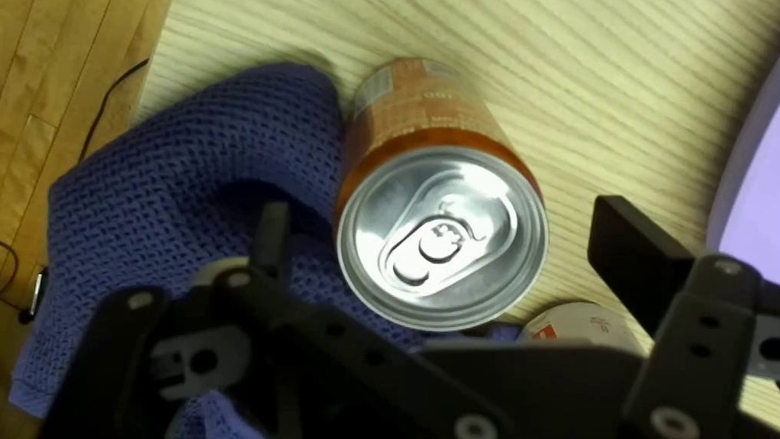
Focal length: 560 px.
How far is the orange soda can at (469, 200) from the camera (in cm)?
14.1
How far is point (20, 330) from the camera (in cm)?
117.9
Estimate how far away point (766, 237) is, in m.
0.240
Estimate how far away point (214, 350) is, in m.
0.116
